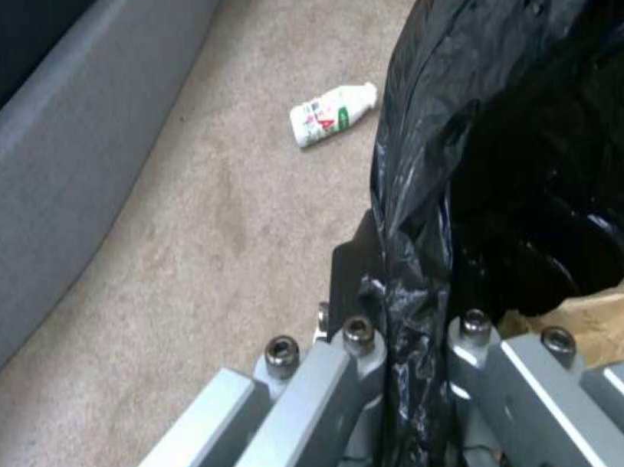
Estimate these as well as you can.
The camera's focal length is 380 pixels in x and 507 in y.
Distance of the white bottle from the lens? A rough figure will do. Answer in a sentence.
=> In camera coordinates, the white bottle has a depth of 60 cm.
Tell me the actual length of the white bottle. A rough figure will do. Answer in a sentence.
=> The physical length of the white bottle comes to roughly 15 cm.
